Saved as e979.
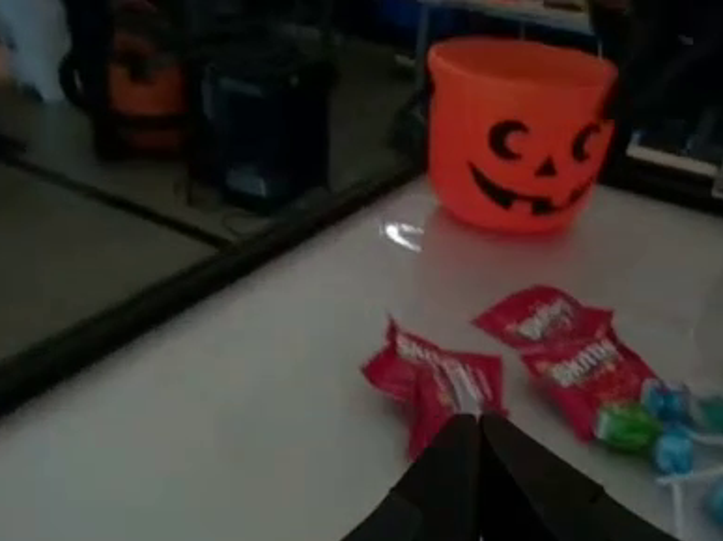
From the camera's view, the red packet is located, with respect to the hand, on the right.
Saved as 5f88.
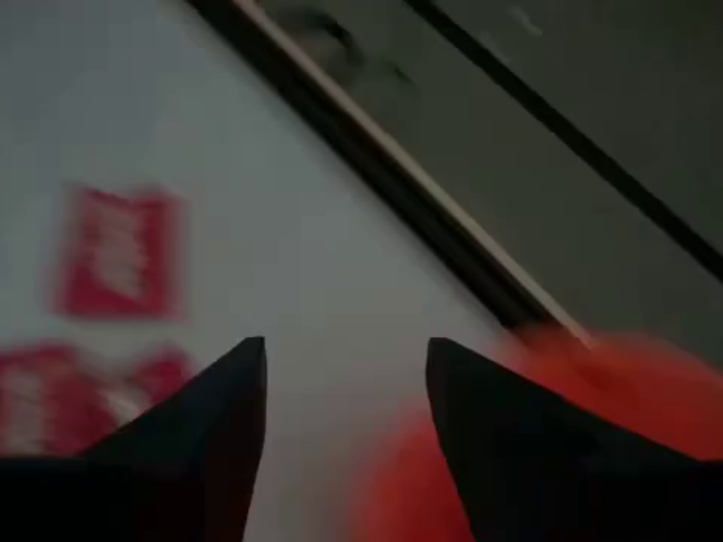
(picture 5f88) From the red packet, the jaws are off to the right as seen in the photo.
